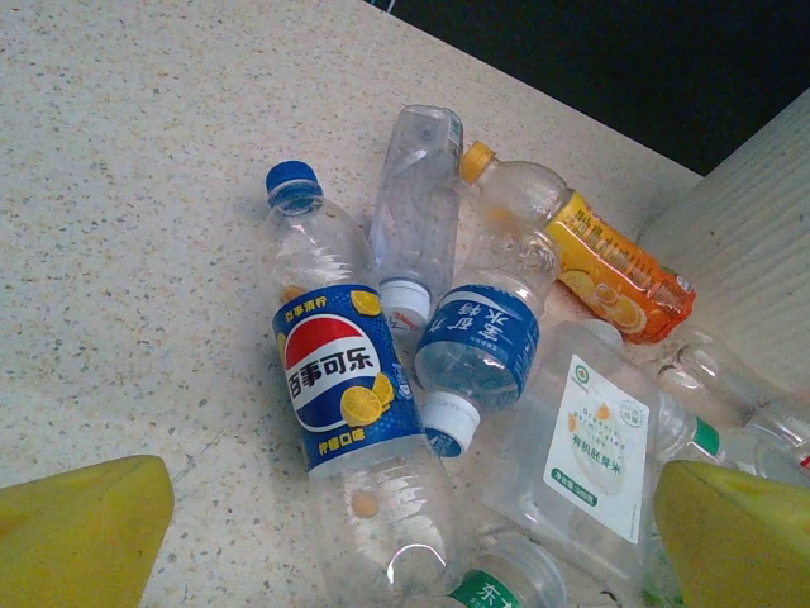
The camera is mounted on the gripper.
Leave the rightmost of the two items and take the other. Which one gets taken, the orange juice bottle located at column 609, row 271 or the blue-labelled bottle located at column 384, row 513?
Answer:
The blue-labelled bottle
For an observer way out past the orange juice bottle located at column 609, row 271 and the blue-labelled bottle located at column 384, row 513, facing the camera, which would be the background object, the blue-labelled bottle located at column 384, row 513 or the orange juice bottle located at column 609, row 271?
Answer:
The blue-labelled bottle
Assuming identical actual sizes, which would cover more pixels: the orange juice bottle located at column 609, row 271 or the blue-labelled bottle located at column 384, row 513?
Answer:
The blue-labelled bottle
If a tracker's offset is estimated x minus true x (rightward positive), and it put the estimate on the blue-labelled bottle located at column 384, row 513 when the truth was the orange juice bottle located at column 609, row 271, is the offset negative or positive?
Answer:
Negative
If the photo is rotated 90 degrees clockwise, which ends up farther left: the orange juice bottle located at column 609, row 271 or the blue-labelled bottle located at column 384, row 513?
Answer:
The blue-labelled bottle
